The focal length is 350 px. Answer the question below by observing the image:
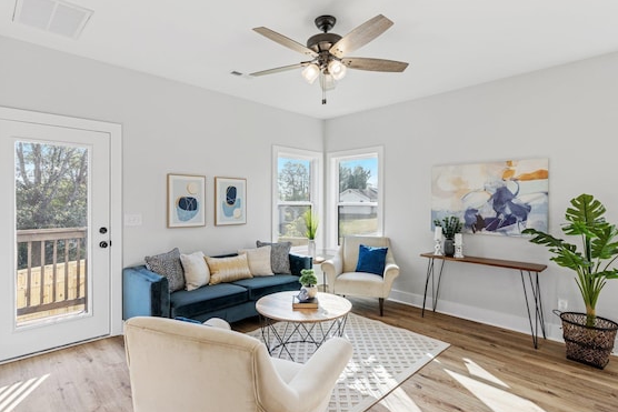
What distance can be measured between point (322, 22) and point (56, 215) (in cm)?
279

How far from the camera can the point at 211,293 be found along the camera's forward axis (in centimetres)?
334

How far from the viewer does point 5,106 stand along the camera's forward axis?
2.76 m

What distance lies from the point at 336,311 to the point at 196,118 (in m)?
2.70

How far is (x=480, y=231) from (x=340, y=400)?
8.23 ft

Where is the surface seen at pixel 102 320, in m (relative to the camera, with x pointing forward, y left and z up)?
(3.33, 1.99, -1.10)

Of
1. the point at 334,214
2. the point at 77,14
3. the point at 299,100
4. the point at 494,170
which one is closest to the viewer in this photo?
the point at 77,14

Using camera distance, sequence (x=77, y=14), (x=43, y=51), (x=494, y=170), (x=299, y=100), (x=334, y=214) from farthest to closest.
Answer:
(x=334, y=214) → (x=299, y=100) → (x=494, y=170) → (x=43, y=51) → (x=77, y=14)

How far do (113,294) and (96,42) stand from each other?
7.55 feet

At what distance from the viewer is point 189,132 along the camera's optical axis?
3.95 metres

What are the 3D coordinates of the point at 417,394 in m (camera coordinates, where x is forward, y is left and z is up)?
(2.48, -0.75, -1.31)

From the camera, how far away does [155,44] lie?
2905mm

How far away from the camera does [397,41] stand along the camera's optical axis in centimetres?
287

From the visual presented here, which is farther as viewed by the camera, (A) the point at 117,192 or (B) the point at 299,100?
(B) the point at 299,100

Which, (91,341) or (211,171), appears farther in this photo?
(211,171)

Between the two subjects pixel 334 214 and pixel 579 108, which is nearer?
pixel 579 108

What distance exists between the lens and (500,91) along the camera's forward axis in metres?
3.80

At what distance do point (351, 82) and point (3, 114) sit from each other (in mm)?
3213

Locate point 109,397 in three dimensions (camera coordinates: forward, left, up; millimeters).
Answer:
(2364, 1358, -1298)

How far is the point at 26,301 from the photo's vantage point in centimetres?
292

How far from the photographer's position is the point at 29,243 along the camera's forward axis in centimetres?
293

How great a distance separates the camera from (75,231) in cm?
316

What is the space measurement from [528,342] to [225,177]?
11.9 ft
